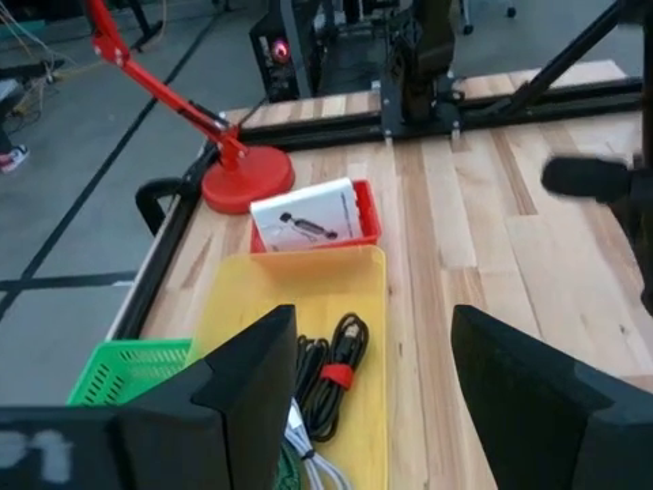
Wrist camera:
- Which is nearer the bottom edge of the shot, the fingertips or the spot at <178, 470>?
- the spot at <178, 470>
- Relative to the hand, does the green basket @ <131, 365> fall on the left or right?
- left
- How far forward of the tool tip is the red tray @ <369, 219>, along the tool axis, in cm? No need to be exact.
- ~43 cm
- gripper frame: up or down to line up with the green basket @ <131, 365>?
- down
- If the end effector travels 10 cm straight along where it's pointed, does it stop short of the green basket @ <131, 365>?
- yes
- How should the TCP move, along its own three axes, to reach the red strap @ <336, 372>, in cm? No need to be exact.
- 1 cm left / 19 cm down / 25 cm forward
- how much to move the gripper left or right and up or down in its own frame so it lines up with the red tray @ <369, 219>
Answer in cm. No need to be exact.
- 3 cm right / 10 cm down
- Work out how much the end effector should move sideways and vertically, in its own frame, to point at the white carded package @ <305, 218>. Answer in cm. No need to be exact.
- 5 cm left / 9 cm down
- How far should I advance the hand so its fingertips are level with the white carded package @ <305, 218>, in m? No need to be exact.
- ~0.39 m
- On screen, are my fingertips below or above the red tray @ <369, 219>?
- below
